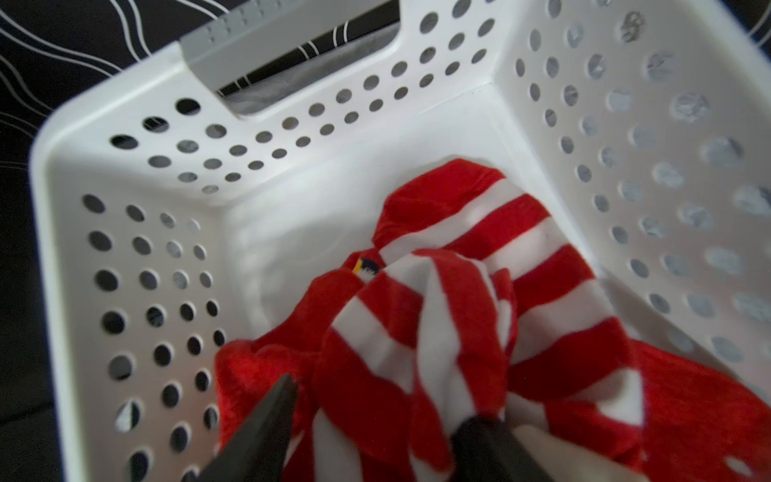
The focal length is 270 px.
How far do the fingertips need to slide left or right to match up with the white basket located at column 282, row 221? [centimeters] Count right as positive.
-5.7
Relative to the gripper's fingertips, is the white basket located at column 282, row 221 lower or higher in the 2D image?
higher
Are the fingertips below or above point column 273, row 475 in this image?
above
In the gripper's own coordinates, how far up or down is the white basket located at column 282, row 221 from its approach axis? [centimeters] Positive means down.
-2.2
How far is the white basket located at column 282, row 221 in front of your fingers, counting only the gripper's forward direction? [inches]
3.4
